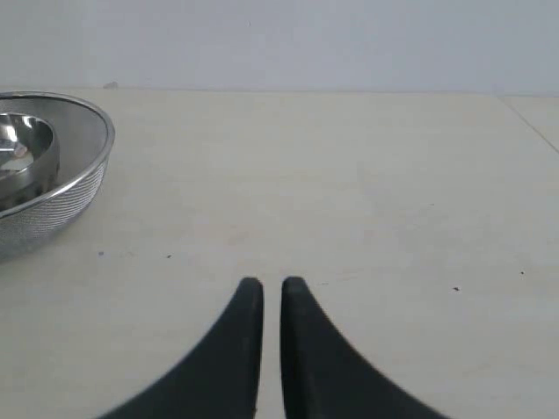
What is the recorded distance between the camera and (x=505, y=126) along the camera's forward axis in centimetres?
60.5

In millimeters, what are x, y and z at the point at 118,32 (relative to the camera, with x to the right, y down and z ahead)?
(-229, -251, 610)

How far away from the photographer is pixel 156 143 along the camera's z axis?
0.540 meters

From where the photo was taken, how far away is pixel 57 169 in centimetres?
39.7

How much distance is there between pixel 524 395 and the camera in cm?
28.9

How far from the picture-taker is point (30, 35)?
60.7 cm

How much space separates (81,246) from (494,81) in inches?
25.15

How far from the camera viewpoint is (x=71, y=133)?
0.438 m

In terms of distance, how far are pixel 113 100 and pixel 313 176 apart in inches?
13.52

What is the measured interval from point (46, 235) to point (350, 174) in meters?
0.312

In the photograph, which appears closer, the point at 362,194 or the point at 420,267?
the point at 420,267

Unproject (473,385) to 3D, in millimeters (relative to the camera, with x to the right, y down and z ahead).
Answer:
(128, 116, 294)

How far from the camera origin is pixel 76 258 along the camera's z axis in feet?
1.235

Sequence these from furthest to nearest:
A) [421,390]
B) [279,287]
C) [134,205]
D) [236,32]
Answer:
1. [236,32]
2. [134,205]
3. [279,287]
4. [421,390]

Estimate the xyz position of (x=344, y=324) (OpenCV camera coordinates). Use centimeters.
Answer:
(4.9, 8.6, 32.9)

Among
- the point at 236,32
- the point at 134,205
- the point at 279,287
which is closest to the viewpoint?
the point at 279,287

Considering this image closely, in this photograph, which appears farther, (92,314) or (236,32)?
(236,32)

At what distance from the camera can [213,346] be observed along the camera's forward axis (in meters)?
0.082

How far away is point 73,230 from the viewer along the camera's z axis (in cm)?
40.5

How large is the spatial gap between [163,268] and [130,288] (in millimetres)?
31

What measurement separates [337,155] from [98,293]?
0.310 m

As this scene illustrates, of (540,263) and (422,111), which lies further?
(422,111)

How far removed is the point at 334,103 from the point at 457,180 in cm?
24.0
